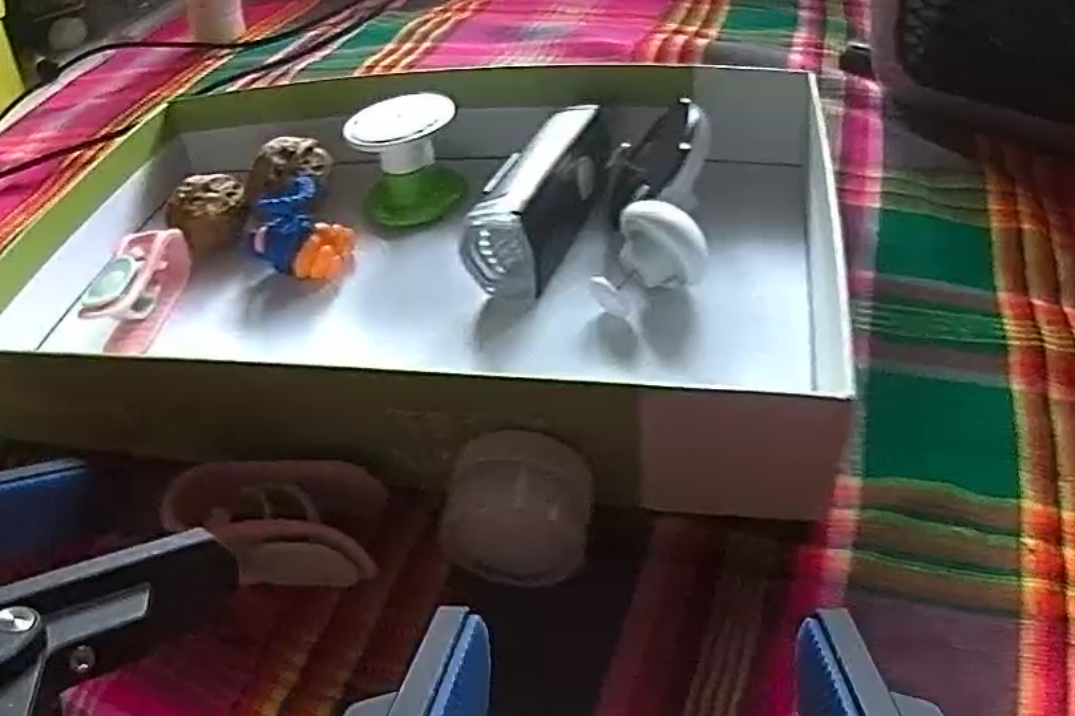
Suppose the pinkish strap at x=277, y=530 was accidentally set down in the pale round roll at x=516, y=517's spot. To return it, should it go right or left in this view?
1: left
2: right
1
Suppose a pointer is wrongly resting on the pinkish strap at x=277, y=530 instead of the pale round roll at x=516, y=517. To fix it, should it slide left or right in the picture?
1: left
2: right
2
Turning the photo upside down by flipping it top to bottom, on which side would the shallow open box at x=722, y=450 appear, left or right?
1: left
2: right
2
